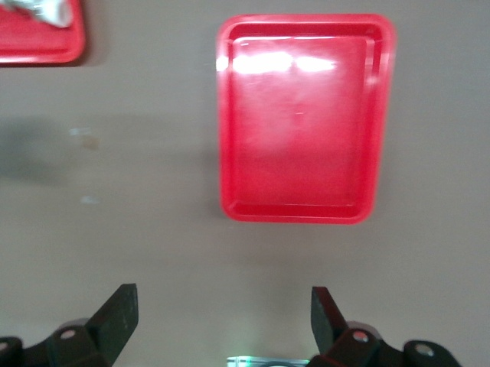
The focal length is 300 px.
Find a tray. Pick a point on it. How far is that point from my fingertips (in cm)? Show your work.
Where the fingertips would meet: pixel (227, 292), depth ≈ 16.4 cm
Tray: pixel (303, 79), depth ≈ 48.2 cm
Forward = object depth − fingertip depth = 48.2 − 16.4 = 31.8 cm
Right of the fingertips ≈ 10.3 cm
Down from the fingertips ≈ -23.1 cm
Straight-line distance = √(forward² + right² + down²) = √(31.8² + 10.3² + (-23.1)²) = 40.6 cm
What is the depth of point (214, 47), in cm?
47.8
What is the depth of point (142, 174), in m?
0.547
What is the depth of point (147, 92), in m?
0.505
